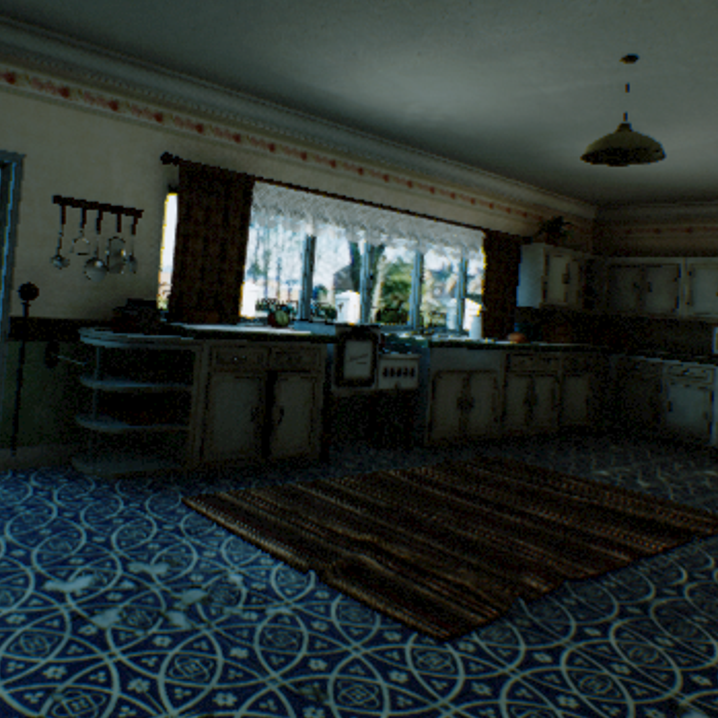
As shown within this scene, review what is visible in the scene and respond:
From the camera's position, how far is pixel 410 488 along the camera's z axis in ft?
17.7

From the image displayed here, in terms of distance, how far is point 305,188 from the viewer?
244 inches

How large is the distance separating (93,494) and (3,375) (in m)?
1.11

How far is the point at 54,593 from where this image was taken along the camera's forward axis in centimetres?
296

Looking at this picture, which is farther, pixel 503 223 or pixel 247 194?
pixel 503 223

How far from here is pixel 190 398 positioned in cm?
487

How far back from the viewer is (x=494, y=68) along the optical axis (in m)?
4.74

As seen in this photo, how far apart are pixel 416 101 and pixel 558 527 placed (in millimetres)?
3508

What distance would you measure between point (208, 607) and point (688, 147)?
6.16 metres

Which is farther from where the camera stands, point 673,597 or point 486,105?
point 486,105

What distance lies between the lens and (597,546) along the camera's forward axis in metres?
4.60

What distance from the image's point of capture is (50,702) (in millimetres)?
2234

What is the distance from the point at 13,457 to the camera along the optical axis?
4.63 m

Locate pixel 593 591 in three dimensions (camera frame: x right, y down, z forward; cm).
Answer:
(121, 120, 390)

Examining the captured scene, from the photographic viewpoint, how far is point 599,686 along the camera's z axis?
2.93 m

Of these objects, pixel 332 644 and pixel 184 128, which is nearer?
pixel 332 644

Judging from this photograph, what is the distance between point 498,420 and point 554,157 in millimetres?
2995

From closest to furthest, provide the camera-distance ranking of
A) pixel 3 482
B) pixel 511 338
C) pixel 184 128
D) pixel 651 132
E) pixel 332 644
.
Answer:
pixel 332 644, pixel 3 482, pixel 184 128, pixel 651 132, pixel 511 338

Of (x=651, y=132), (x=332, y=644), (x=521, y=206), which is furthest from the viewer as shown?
(x=521, y=206)

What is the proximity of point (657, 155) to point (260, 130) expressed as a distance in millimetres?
3237

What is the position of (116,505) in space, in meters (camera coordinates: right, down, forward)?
(-1.58, 0.93, 4.20)

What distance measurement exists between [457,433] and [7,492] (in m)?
4.60

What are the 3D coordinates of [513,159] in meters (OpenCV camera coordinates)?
(1.70, -2.30, 7.55)
